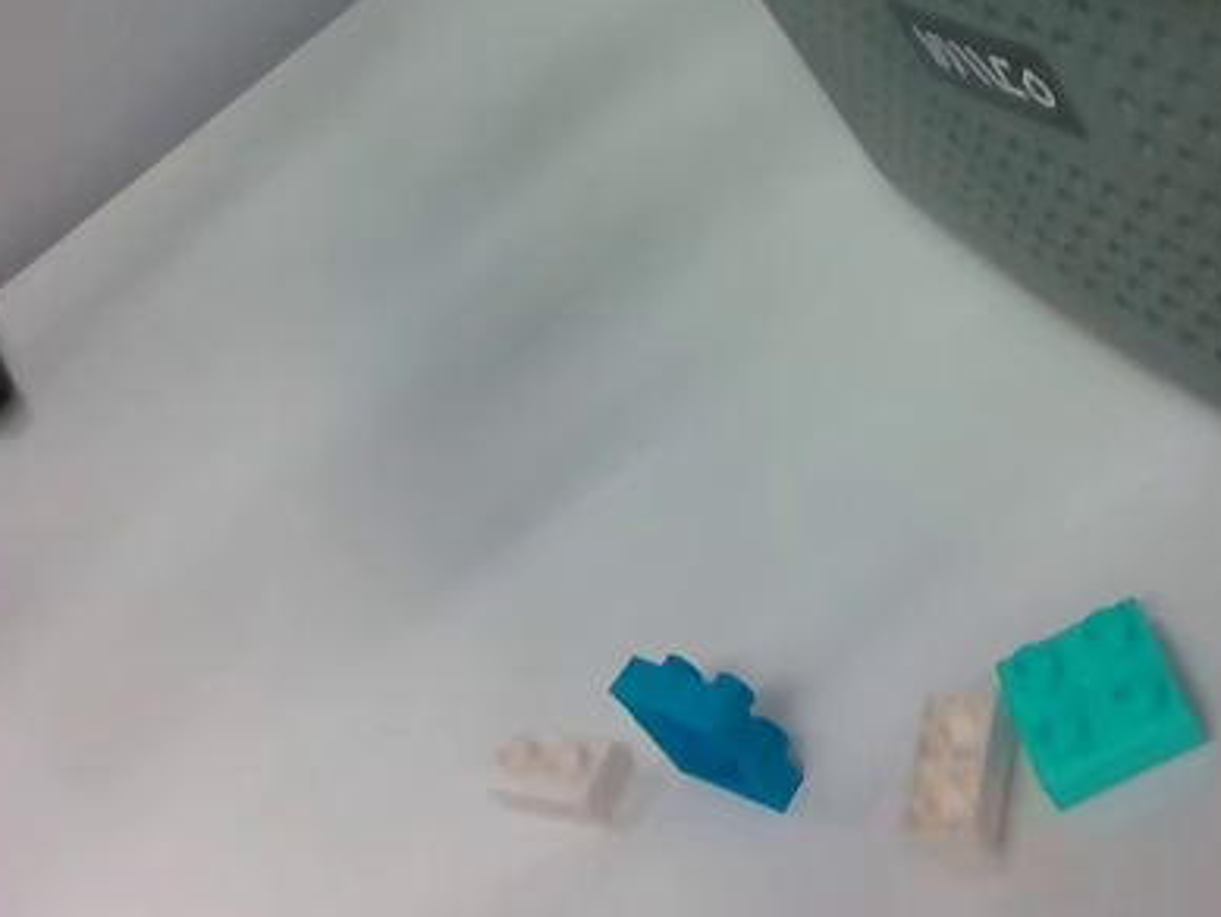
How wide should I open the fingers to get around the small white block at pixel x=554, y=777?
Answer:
0.7 inches.
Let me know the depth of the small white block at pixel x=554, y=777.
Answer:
17.1 inches.
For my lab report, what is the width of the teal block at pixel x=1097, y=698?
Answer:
1.3 inches.
